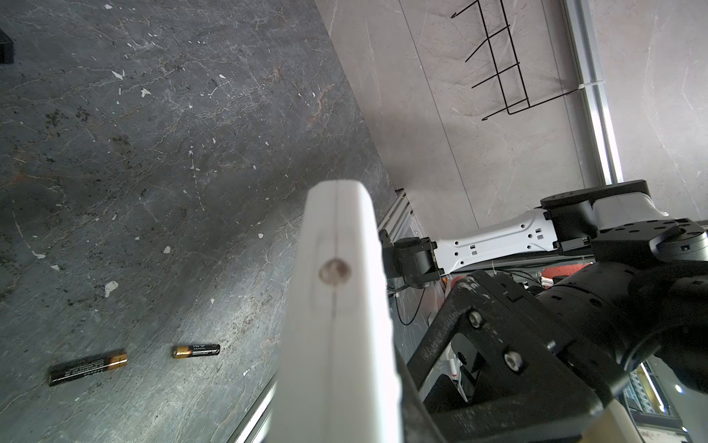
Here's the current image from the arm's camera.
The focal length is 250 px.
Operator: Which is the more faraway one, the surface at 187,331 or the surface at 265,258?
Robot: the surface at 265,258
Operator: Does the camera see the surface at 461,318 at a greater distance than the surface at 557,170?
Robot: no
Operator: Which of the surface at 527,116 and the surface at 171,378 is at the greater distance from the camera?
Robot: the surface at 527,116
